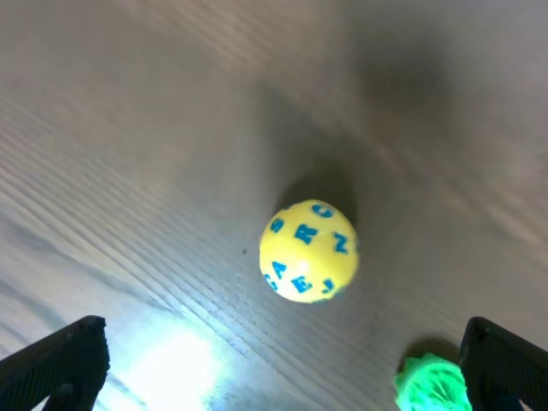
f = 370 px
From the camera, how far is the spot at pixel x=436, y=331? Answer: It's 10.9 inches away.
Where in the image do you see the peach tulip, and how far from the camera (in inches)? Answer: I can't answer that: there isn't a peach tulip in the photo.
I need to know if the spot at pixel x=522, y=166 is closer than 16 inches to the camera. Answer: Yes
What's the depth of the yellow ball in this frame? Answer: The depth is 8.6 inches.
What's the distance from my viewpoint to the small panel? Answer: I can't answer that: there isn't a small panel in the photo.
